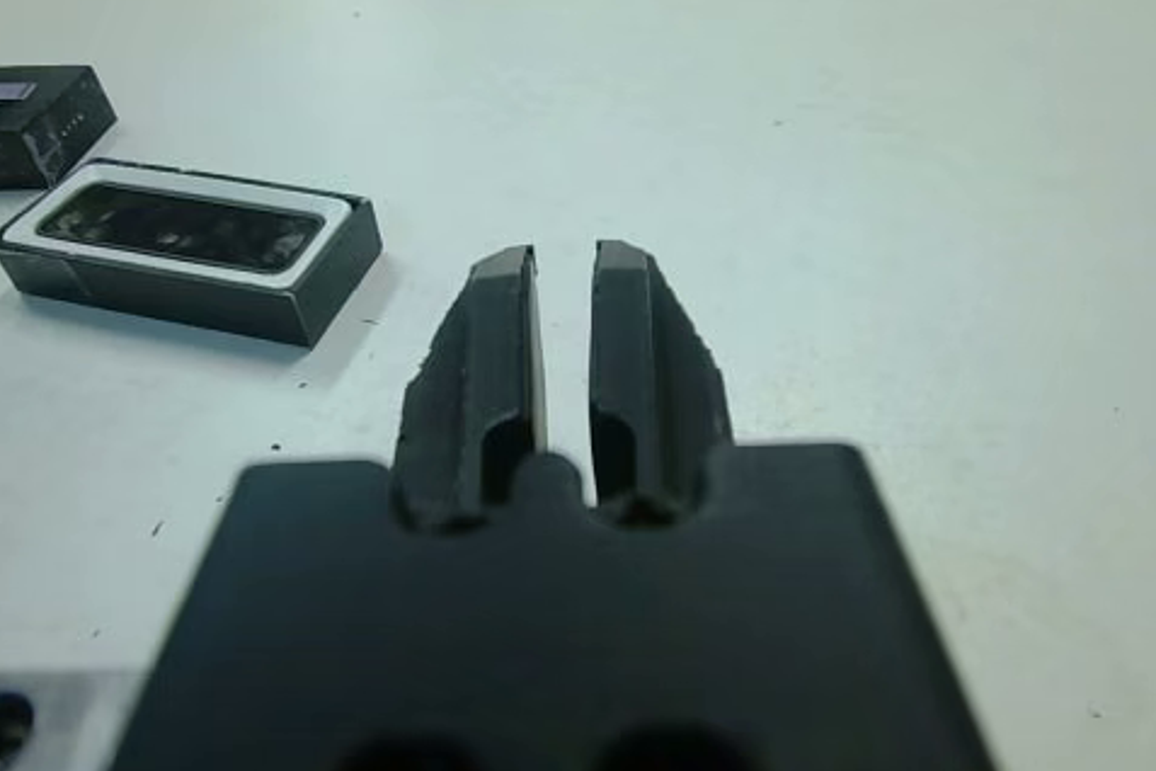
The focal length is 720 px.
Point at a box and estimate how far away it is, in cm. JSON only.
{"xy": [289, 304], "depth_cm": 20.1}
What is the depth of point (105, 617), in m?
0.153
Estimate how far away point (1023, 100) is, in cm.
31.0
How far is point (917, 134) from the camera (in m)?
0.292
